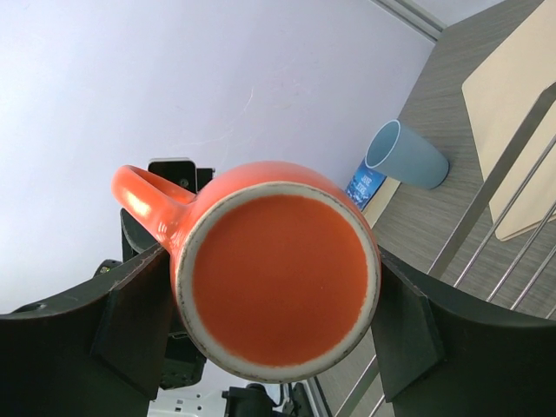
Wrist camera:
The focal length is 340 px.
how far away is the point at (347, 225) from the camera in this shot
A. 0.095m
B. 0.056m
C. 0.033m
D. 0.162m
A
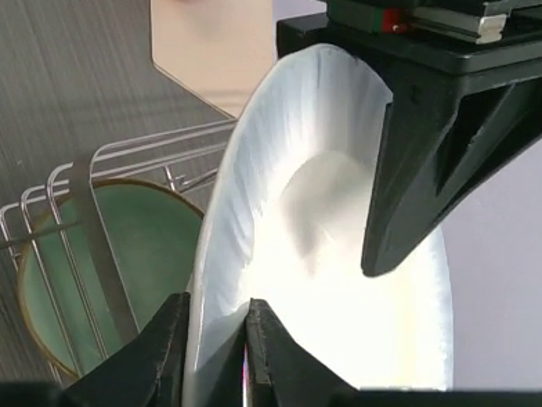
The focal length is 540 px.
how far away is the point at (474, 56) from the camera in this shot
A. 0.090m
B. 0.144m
B
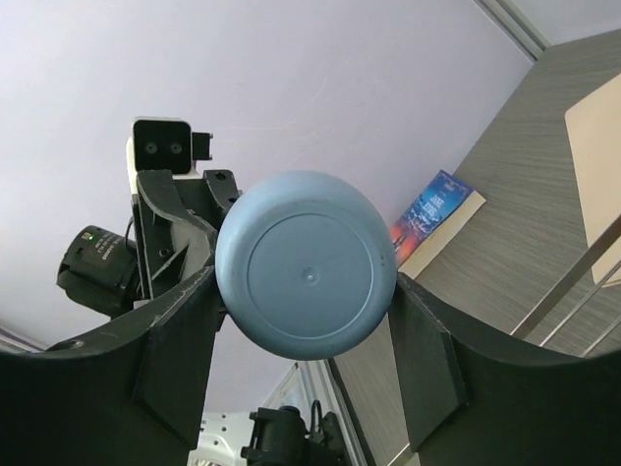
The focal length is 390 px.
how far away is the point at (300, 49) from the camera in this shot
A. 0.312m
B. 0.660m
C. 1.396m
B
